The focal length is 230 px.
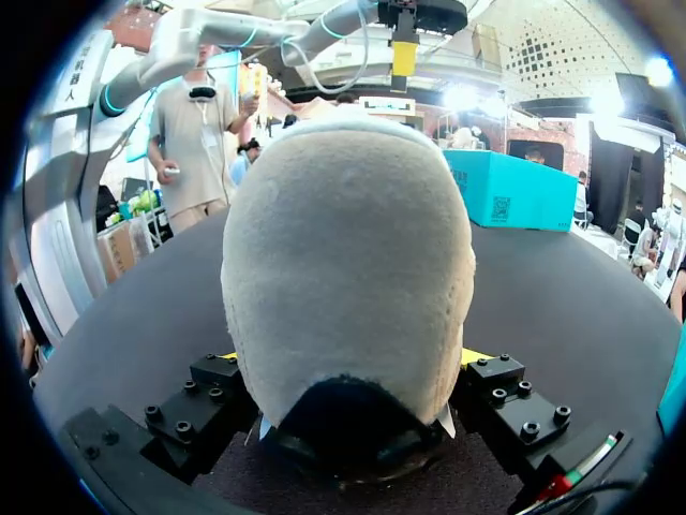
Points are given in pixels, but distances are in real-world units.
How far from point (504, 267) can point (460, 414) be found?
8.58 inches

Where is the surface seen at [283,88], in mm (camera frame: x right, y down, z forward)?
(-1818, -4241, 4015)

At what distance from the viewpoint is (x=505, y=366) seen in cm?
6.6

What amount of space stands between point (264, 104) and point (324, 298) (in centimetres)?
471.9

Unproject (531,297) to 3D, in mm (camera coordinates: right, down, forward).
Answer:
(172, 34, 175)

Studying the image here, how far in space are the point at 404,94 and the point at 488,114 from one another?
203.2 centimetres

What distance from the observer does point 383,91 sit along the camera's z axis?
13.511 feet

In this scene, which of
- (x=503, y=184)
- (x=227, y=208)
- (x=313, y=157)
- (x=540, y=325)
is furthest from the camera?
(x=227, y=208)

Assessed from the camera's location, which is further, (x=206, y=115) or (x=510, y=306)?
(x=206, y=115)

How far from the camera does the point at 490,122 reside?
150.94 inches

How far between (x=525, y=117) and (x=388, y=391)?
21.064 ft

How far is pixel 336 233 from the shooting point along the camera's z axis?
4.9 cm

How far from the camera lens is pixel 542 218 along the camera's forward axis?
1.165 feet

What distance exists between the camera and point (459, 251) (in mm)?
55

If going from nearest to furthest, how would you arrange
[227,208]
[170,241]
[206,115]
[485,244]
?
[485,244], [170,241], [227,208], [206,115]

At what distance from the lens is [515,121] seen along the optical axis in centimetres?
362.0

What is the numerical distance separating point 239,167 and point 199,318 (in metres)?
2.465

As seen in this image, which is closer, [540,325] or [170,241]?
[540,325]

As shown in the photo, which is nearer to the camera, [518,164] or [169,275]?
[169,275]

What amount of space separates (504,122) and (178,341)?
20.068 feet

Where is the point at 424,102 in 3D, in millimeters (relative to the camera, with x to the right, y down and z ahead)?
(1518, -3698, 4043)

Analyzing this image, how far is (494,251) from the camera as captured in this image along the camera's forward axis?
0.272m

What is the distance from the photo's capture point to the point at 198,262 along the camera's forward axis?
263 millimetres
